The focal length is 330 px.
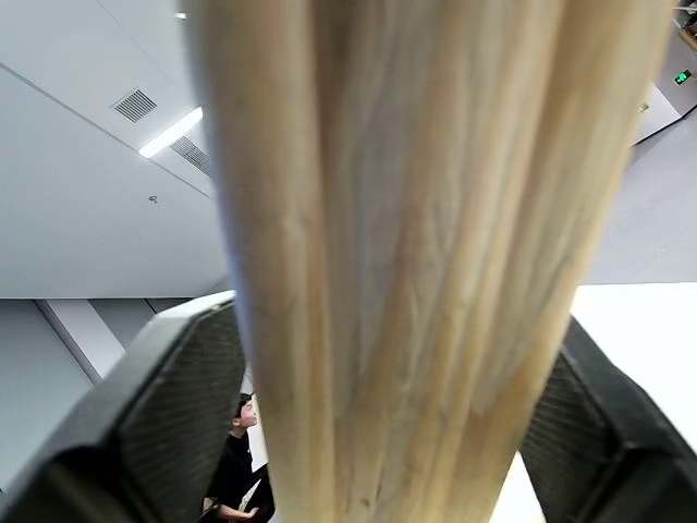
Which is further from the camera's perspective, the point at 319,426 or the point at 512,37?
the point at 319,426

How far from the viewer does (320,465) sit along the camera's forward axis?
73 millimetres

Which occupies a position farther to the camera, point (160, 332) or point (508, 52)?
point (160, 332)

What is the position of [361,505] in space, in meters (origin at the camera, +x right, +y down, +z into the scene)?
(0.000, 0.054, 0.079)

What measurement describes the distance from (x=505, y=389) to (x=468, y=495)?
0.102 feet

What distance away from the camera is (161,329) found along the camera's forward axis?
65 mm

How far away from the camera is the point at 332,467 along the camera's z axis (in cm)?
7.4

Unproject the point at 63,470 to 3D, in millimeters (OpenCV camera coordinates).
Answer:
(-40, 26, 44)

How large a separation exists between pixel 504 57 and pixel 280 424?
0.069m

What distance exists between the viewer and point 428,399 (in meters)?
0.063

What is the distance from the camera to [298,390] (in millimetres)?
63

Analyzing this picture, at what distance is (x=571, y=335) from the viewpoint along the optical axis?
0.068 meters

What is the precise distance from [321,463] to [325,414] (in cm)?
1.4

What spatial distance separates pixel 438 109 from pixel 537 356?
4.7 cm

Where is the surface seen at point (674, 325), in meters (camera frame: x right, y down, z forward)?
(0.439, 0.065, 0.456)

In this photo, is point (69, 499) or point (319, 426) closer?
point (69, 499)

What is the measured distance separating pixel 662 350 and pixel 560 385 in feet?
1.720

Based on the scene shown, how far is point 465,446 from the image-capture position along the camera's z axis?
6.8 centimetres

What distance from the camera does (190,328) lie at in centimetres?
6.6

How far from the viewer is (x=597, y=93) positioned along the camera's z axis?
0.040 metres

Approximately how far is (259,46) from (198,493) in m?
0.085
